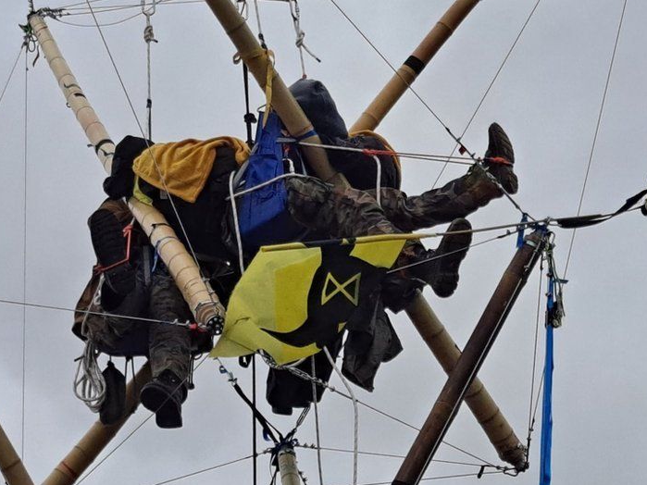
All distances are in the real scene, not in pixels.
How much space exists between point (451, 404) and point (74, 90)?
565cm

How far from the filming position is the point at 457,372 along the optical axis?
1377 centimetres

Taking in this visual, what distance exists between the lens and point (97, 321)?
51.0 feet

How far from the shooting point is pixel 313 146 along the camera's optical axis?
1537 cm

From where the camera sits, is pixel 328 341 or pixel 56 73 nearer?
pixel 328 341

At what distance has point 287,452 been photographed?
16.5 meters

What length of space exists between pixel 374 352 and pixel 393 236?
1.39m

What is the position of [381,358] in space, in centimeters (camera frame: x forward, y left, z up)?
(1549, -45, -89)

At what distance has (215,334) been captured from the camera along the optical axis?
47.5 ft

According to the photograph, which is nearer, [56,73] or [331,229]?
[331,229]

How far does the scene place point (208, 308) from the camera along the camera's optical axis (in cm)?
1452

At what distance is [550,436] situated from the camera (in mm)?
13486

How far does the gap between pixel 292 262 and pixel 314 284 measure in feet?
0.92

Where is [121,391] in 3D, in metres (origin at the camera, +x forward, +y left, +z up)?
(15.81, 1.58, -1.16)

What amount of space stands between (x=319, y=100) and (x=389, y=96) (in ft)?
7.10

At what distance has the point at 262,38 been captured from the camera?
51.7ft

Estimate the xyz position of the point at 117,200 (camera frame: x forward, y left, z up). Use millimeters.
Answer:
(16047, 1636, 334)

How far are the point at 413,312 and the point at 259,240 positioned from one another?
149cm

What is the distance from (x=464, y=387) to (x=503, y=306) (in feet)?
2.08

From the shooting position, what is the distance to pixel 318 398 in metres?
16.1
